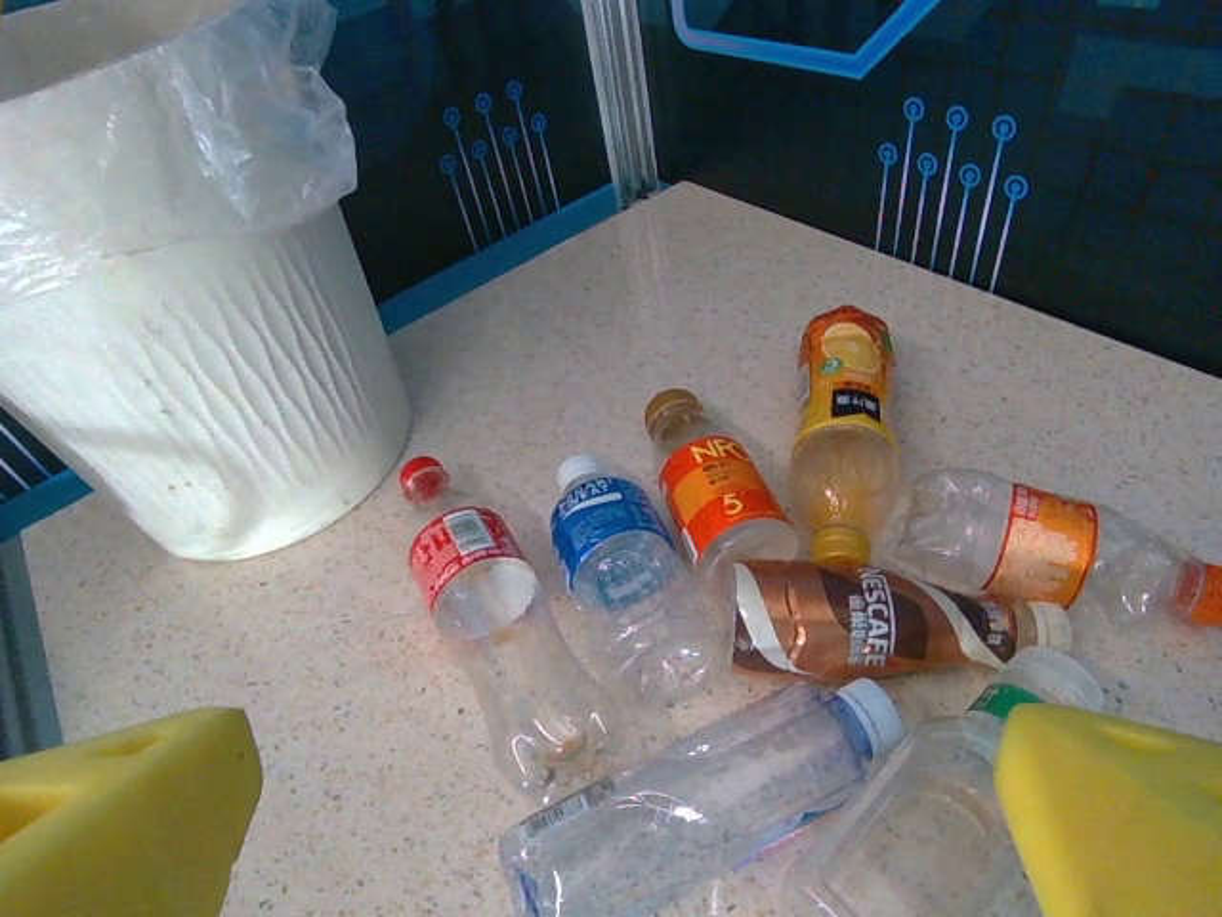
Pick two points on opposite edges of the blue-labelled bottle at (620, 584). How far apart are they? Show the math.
True size ~ 12.5 cm
Opposite edges: (561, 501), (696, 689)
Apparent size = sqrt((696 - 561)**2 + (689 - 501)**2) = 231 px
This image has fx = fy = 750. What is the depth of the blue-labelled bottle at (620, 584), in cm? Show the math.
Distance = focal length * true size / apparent size = 750 * 12.5 / 231 = 40.6 cm
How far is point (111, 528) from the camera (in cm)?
56.1
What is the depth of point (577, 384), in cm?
59.4
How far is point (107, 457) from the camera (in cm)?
43.0
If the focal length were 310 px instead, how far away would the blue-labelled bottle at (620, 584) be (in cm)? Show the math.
Distance = focal length * true size / apparent size = 310 * 12.5 / 231 = 16.8 cm
